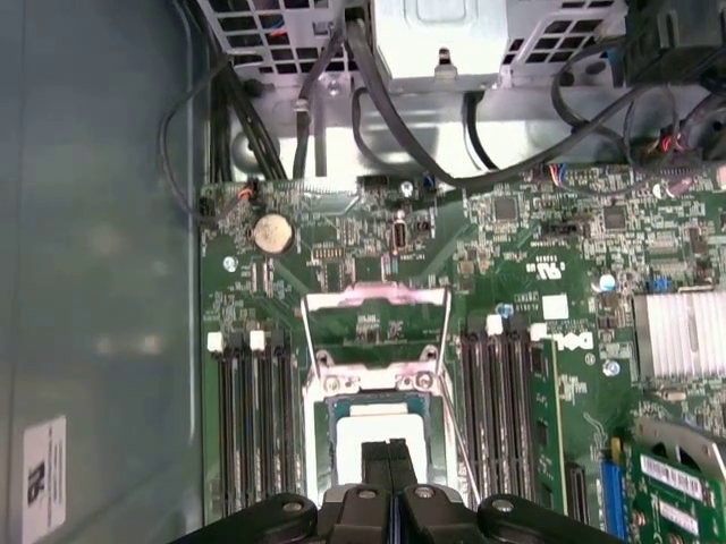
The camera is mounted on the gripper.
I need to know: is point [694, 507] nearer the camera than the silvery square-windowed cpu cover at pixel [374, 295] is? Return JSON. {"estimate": true}
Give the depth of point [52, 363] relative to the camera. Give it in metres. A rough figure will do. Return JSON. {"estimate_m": 0.13}
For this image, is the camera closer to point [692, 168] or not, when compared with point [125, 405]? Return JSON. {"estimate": false}
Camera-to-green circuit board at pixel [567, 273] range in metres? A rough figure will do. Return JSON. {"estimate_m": 0.24}
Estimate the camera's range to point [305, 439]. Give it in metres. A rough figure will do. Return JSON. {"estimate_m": 0.23}
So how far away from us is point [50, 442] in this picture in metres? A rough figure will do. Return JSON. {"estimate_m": 0.12}
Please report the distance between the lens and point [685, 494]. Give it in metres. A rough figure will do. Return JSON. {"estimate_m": 0.17}
